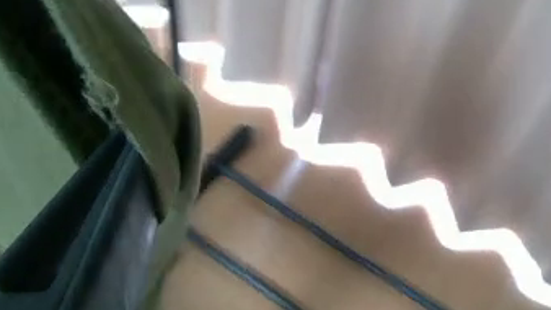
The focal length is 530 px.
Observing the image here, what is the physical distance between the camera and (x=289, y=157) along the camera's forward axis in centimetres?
111.0

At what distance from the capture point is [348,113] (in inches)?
39.06

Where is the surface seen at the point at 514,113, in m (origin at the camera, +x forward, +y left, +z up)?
(0.752, -0.355, 0.061)

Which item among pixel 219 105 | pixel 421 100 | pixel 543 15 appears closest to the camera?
pixel 543 15

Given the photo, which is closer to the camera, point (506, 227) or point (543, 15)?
point (543, 15)

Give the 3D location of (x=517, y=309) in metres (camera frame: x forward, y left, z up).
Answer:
(0.951, -0.455, -0.291)

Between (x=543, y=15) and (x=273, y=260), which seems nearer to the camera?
(x=543, y=15)

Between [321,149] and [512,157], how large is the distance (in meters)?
0.414

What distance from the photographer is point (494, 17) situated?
26.00 inches

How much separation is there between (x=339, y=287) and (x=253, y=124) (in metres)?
0.393

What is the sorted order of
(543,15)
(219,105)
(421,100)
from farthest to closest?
(219,105), (421,100), (543,15)

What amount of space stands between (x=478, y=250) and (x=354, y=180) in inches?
11.12

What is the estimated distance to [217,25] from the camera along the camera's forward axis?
101.8 cm

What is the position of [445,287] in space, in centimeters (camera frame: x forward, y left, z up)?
(97.1, -32.2, -25.2)

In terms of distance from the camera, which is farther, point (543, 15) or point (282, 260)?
point (282, 260)

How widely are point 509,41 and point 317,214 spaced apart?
51.4 centimetres

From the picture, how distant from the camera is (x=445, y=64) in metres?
0.764

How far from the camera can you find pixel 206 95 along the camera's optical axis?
1193 mm

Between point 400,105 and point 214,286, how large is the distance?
468 millimetres

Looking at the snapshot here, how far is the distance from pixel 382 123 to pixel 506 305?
1.367ft

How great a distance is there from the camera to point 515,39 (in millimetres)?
665

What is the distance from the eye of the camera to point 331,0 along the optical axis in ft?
2.633

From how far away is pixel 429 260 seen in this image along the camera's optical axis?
998mm
